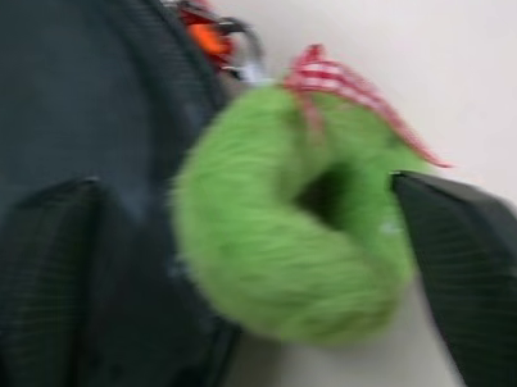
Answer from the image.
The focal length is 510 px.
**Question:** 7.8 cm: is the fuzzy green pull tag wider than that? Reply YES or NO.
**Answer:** NO.

